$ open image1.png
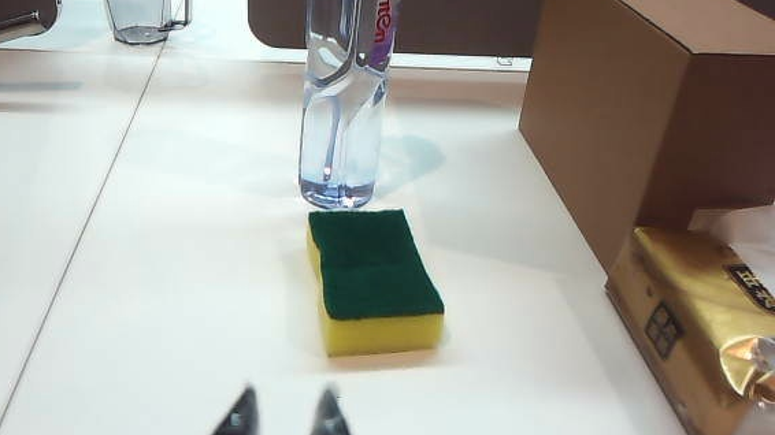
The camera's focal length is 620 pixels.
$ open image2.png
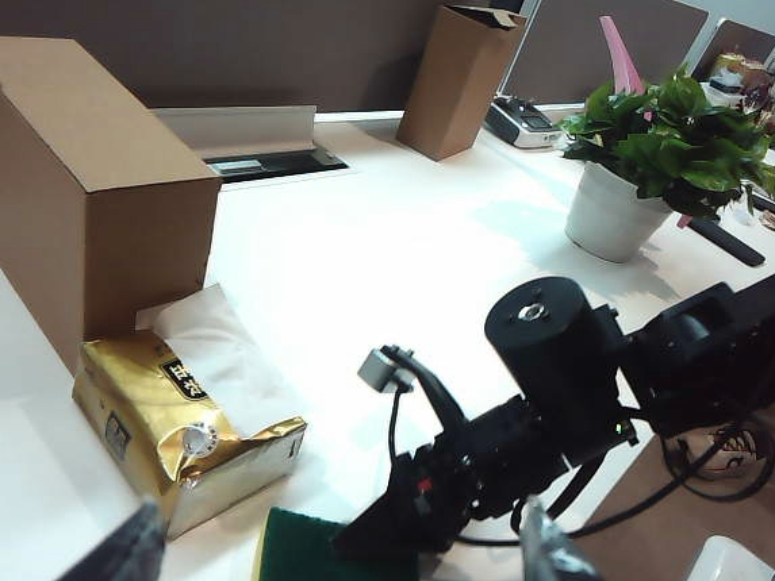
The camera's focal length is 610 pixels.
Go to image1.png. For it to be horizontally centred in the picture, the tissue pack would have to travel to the left.
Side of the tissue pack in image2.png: left.
